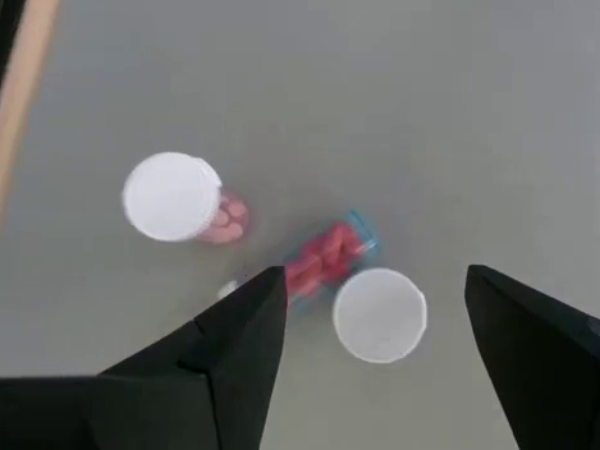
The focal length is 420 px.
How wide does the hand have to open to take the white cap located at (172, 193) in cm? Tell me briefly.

It measures about 2.7 cm.

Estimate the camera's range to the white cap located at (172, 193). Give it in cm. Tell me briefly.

11.9 cm.

